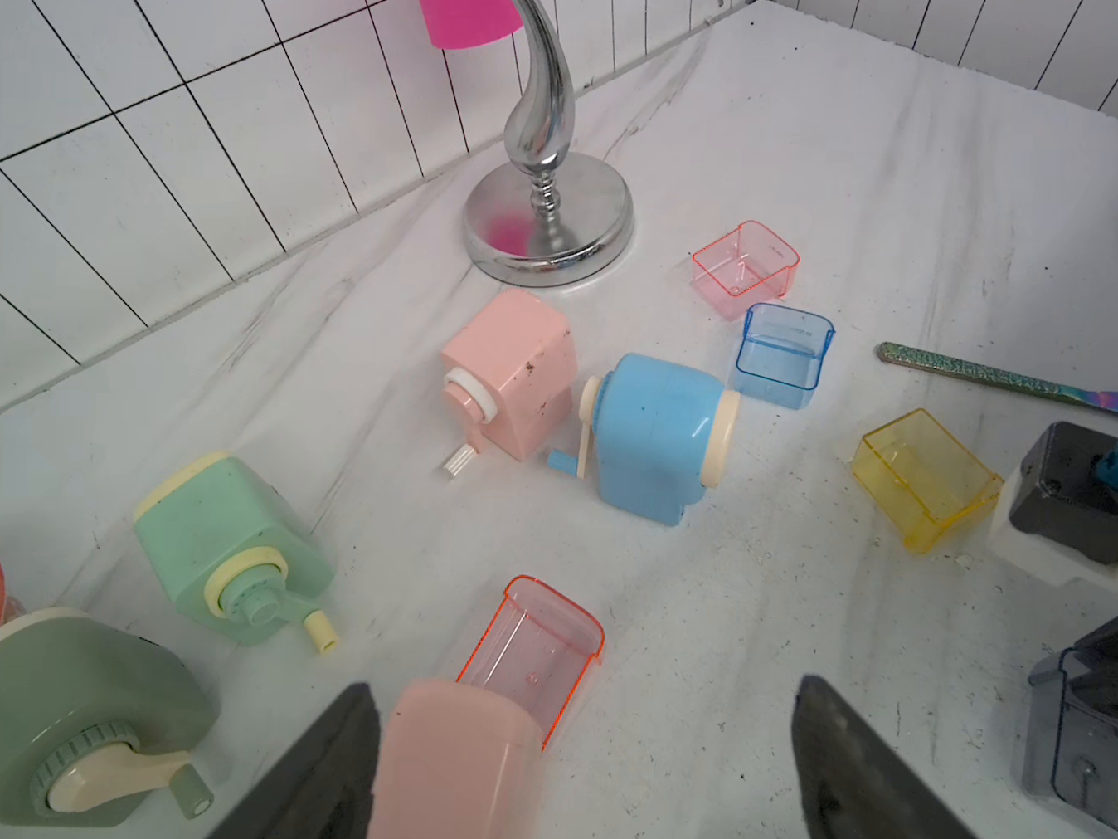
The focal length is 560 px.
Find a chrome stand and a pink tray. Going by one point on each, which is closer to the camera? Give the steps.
Chrome stand: pixel (547, 219), depth ≈ 45.5 cm
Pink tray: pixel (542, 641), depth ≈ 29.2 cm
Compare the depths: 29.2 < 45.5
Closer: pink tray
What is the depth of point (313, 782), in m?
0.074
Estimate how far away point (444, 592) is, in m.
0.310
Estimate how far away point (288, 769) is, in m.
0.073
